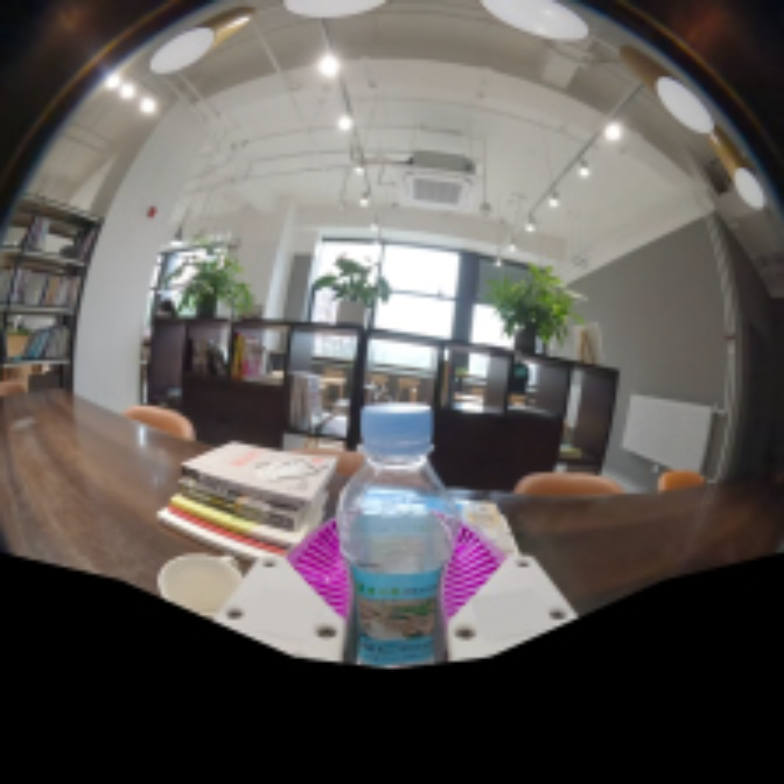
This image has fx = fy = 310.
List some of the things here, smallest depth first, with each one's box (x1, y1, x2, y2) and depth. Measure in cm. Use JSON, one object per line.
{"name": "white paper cup", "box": [158, 553, 242, 620], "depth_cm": 17.1}
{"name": "book", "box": [182, 441, 336, 511], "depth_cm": 44.4}
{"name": "book", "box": [455, 500, 518, 556], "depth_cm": 50.1}
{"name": "orange chair", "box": [514, 472, 623, 497], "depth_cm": 73.5}
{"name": "orange chair", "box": [122, 406, 196, 441], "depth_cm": 79.8}
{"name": "green potted plant", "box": [490, 266, 584, 354], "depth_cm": 153.0}
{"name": "green potted plant", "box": [164, 248, 256, 318], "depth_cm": 157.5}
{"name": "green potted plant", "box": [315, 256, 392, 326], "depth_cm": 168.1}
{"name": "ceiling air conditioner", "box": [399, 150, 476, 210], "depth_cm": 284.3}

